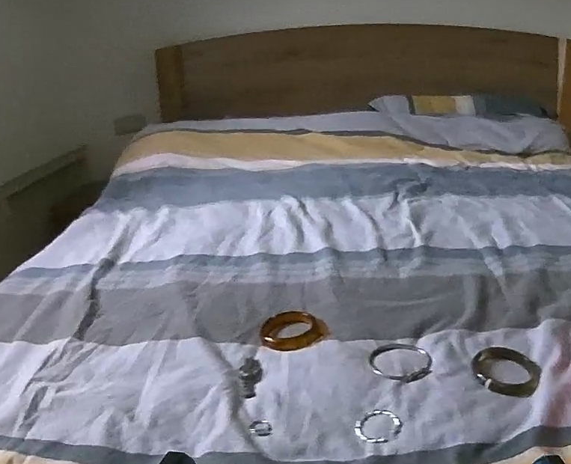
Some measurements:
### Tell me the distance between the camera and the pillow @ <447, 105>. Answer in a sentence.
Its depth is about 1.77 metres.

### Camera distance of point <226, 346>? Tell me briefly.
Approximately 0.54 metres.

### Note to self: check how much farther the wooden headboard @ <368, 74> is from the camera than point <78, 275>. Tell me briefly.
By about 1.05 metres.

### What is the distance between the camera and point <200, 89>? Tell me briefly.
Roughly 1.95 metres.

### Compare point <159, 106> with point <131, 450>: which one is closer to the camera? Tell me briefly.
Should be point <131, 450>.

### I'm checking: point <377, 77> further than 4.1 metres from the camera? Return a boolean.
false

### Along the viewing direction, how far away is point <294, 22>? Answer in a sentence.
The camera is 1.86 metres from point <294, 22>.

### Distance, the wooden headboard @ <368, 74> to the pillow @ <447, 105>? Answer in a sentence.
The distance is about 0.35 metres.

